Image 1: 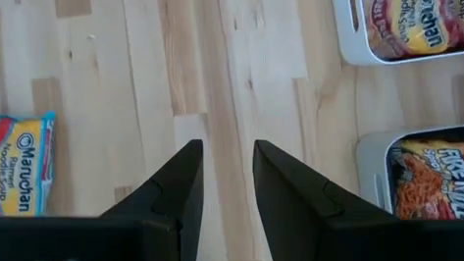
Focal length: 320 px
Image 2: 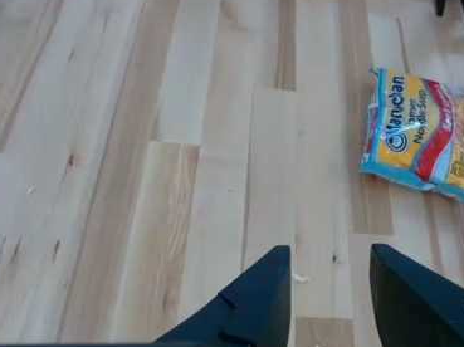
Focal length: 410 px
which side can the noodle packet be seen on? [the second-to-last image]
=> left
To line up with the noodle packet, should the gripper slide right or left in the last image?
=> right
